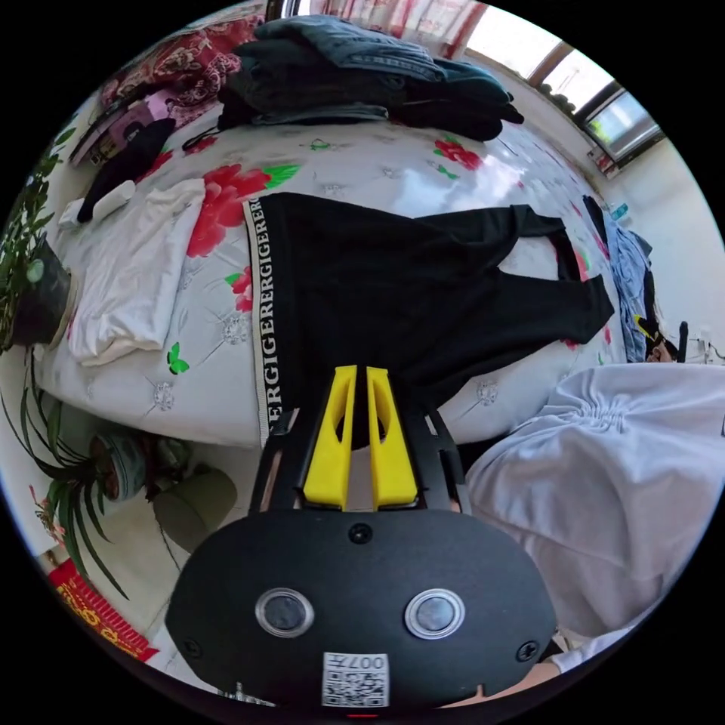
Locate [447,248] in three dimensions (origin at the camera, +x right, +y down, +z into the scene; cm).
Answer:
(12.2, -17.7, 27.3)

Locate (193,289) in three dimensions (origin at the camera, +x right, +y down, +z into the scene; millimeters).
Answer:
(-233, -107, 222)

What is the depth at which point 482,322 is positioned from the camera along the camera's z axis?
10.94 inches

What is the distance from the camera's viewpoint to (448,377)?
258 millimetres

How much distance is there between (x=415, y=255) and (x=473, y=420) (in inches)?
9.44

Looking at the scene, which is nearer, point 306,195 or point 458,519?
point 458,519

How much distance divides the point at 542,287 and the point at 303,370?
1.481 feet

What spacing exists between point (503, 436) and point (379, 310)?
0.264 metres

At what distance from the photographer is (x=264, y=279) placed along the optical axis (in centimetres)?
23.5

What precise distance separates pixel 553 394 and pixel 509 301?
18.8 cm

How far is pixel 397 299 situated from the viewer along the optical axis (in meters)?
0.259

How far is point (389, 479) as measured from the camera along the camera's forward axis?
0.066 m

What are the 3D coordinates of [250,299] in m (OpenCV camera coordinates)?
(-0.142, -0.086, 0.234)

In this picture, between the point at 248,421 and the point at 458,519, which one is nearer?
the point at 458,519

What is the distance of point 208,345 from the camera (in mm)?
217

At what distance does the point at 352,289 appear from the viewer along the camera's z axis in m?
0.251

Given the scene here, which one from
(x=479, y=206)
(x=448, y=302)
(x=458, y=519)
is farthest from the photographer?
(x=479, y=206)

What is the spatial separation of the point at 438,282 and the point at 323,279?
0.155 metres

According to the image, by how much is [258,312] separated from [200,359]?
0.094 m

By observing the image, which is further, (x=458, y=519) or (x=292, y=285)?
(x=292, y=285)

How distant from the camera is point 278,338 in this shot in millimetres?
230

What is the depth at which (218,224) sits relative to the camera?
23.5 centimetres

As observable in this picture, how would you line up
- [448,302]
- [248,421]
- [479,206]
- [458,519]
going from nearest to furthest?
[458,519]
[248,421]
[448,302]
[479,206]
